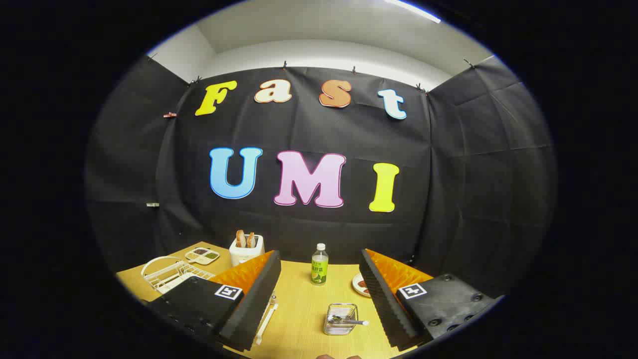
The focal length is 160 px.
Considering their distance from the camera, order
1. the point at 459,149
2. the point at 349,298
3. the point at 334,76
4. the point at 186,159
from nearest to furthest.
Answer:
the point at 349,298, the point at 459,149, the point at 186,159, the point at 334,76

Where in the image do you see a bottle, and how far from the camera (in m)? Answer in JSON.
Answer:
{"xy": [319, 265], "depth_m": 0.508}

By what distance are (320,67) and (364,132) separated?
657 mm

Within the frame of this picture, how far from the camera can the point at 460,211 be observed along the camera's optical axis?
0.633 m

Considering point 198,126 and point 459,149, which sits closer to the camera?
point 459,149

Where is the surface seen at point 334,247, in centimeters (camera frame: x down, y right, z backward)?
(37.1, 5.7, -81.0)

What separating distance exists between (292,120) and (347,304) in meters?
0.974

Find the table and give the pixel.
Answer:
(299, 319)

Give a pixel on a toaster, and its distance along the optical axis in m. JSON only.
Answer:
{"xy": [245, 253], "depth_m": 0.481}

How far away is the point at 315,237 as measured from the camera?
0.802 meters

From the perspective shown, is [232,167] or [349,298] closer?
[349,298]

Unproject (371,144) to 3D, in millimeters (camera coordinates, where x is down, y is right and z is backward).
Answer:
(-262, 261, -843)

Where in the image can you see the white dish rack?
(172,274)

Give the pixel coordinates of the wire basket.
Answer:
(341, 319)

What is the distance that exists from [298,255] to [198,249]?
56.4cm

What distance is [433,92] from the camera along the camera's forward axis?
2.606 ft

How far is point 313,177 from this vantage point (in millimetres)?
804

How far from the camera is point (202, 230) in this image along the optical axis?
29.66 inches

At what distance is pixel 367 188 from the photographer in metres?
0.837

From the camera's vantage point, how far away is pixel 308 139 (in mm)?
810

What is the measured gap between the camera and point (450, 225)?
675 mm

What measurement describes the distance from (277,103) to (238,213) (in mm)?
734
